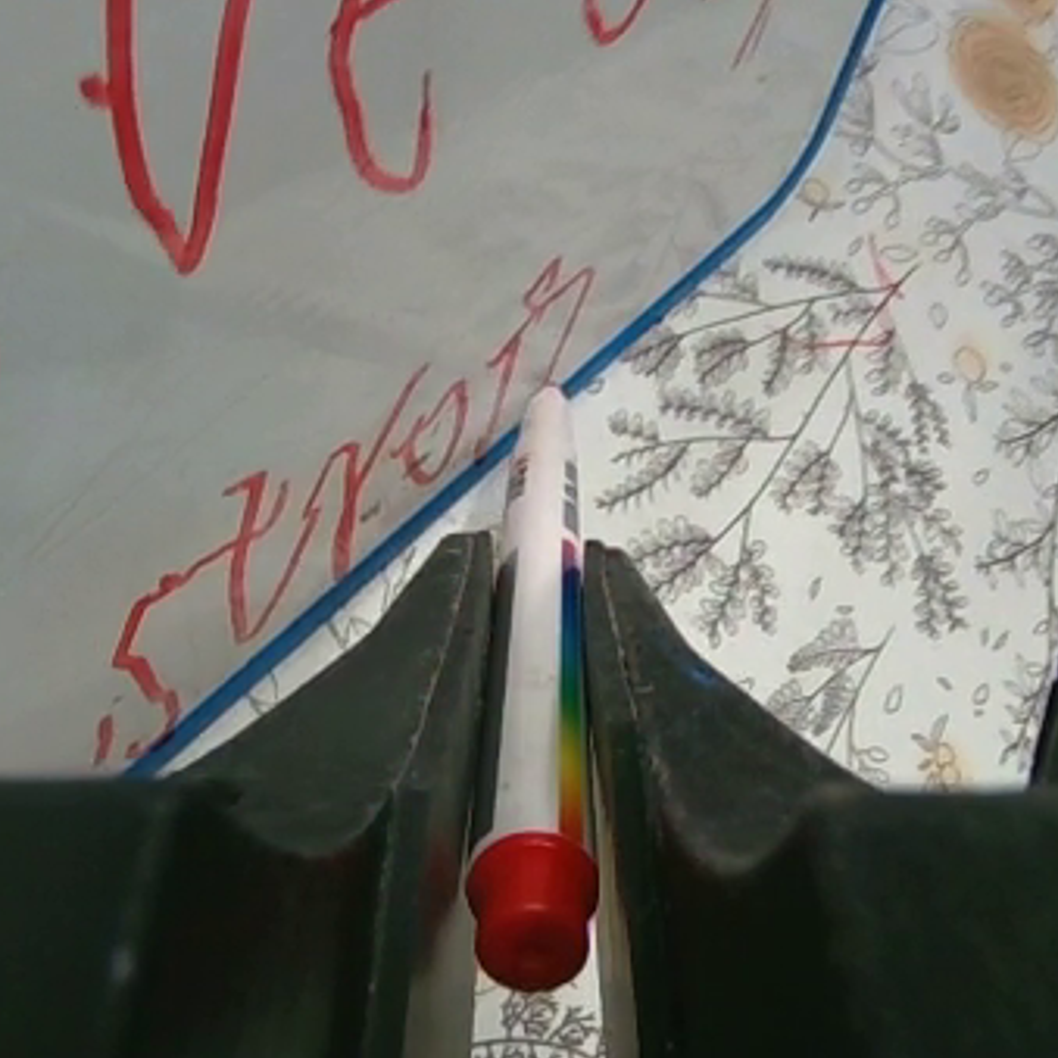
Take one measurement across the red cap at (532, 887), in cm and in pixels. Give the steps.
Real span ≈ 1.1 cm
Opposite edges: (532, 831), (532, 990)
Span in the image = 990 - 831 = 159 px
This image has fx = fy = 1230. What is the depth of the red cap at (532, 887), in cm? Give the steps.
Depth = focal length × real span / span in the image = 1230 × 1.1 / 159 = 8.5 cm
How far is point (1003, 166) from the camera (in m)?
0.319
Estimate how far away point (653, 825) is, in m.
0.066
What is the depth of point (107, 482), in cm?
13.3
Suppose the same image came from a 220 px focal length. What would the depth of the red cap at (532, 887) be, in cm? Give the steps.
Depth = focal length × real span / span in the image = 220 × 1.1 / 159 = 1.5 cm
